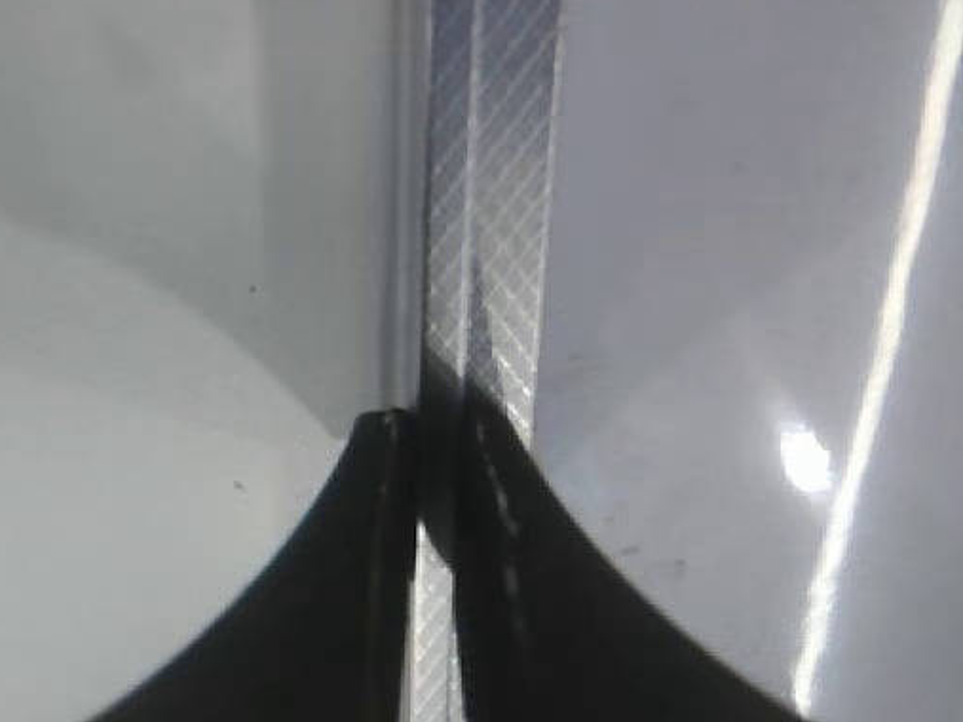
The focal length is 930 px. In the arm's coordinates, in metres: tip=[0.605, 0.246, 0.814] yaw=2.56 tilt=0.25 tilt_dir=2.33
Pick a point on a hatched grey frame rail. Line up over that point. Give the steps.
Hatched grey frame rail: at (492, 154)
Where the gripper would land: (415, 454)
Error right in the image ≈ 0.009 m
Error up in the image ≈ 0.044 m
Image right, in the arm's axes = (cos(yaw), sin(yaw)) = (cos(2.56), sin(2.56)) = (-0.836, 0.549)
Image up, in the arm's axes = (-sin(yaw), cos(yaw)) = (-0.549, -0.836)
Move = error right × image right + error up × image up = 0.009 × (-0.836, 0.549) + 0.044 × (-0.549, -0.836) = (-0.032, -0.032) m
New position = tip + move = (0.605, 0.246) + (-0.032, -0.032) = (0.573, 0.214) m
Distance to move = √((-0.032)² + (-0.032)²) = 0.045 m
Lined up before the move (within 0.02 m)? 0.045 ≥ 0.02, so no
